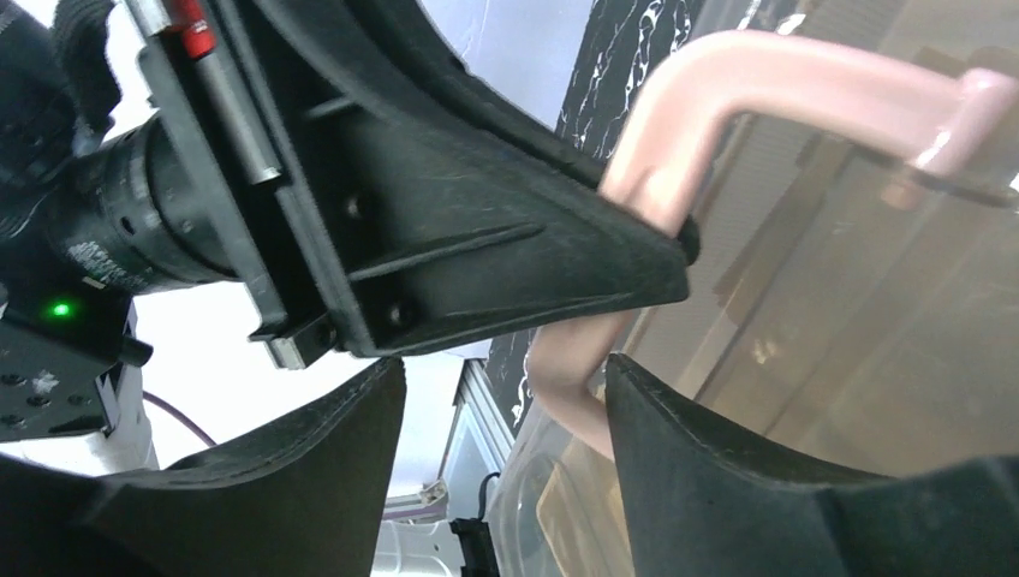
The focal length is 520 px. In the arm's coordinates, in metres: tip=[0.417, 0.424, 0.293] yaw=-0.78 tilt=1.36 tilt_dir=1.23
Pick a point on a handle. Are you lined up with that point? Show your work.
Handle: at (922, 114)
Spot straight below the gripper: (967, 376)
Offset right in the image ~ 0.087 m (measured in the arm's xy plane; from this camera angle, the point appears left of the landing spot)
Offset up in the image ~ 0.045 m
Image right, in the arm's axes = (cos(yaw), sin(yaw)) = (cos(-0.78), sin(-0.78)) = (0.711, -0.703)
Image up, in the arm's axes = (-sin(yaw), cos(yaw)) = (0.703, 0.711)
Move = offset right * image right + offset up * image up = 0.087 * (0.711, -0.703) + 0.045 * (0.703, 0.711) = (0.093, -0.029) m
Target = tip + move = (0.417, 0.424) + (0.093, -0.029) = (0.510, 0.395) m
Length of the move = sqrt(0.093**2 + (-0.029)**2) = 0.097 m
Lined up (within 0.02 m)? 0.097 >= 0.02, so no
